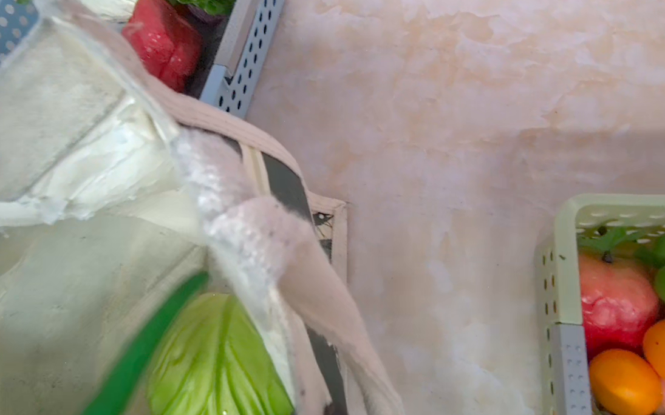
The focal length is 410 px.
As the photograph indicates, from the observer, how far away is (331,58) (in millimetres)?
372

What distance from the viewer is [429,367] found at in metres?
0.290

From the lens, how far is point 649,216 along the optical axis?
0.232m

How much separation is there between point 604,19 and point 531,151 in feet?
0.431

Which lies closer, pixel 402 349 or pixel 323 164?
pixel 402 349

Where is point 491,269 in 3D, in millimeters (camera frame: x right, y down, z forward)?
(115, 42, 303)

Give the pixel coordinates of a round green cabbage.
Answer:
(215, 384)

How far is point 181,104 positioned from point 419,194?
0.253 metres

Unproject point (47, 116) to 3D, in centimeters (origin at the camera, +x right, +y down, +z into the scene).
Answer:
(-7.6, -2.3, 10.6)

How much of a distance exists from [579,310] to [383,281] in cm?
13.1

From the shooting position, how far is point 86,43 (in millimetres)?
86

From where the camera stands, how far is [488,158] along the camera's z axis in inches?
12.84

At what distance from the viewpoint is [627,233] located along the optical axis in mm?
248

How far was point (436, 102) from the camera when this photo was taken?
0.346 meters

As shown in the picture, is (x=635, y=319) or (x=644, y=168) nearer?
(x=635, y=319)

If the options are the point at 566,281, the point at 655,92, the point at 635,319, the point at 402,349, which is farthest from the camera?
the point at 655,92

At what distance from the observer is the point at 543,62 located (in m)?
0.342

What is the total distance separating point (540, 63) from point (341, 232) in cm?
21.2
